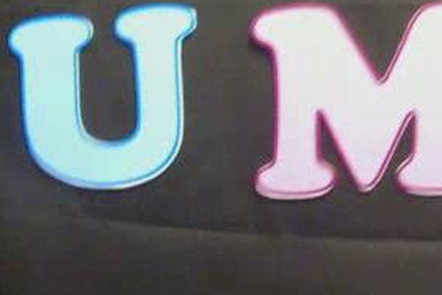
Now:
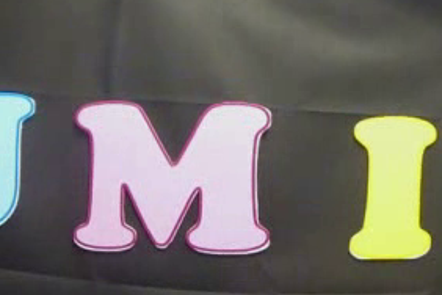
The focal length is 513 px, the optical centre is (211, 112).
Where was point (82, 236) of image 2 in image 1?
[266, 180]
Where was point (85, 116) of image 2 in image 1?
[264, 27]
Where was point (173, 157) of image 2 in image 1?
[380, 73]
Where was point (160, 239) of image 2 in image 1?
[365, 179]
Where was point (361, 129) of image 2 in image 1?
out of view
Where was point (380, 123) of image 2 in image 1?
out of view
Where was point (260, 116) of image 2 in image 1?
out of view
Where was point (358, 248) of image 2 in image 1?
out of view
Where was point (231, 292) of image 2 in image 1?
out of view
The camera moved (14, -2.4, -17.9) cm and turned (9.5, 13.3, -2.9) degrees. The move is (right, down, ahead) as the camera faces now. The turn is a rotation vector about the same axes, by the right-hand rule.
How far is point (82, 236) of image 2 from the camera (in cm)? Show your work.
Same point in image 1: (266, 180)
Lens distortion: too large to triangulate
Estimated depth ≈ 88.9 cm
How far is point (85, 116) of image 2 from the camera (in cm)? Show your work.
Same point in image 1: (264, 27)
Lens distortion: too large to triangulate
Estimated depth ≈ 92.6 cm
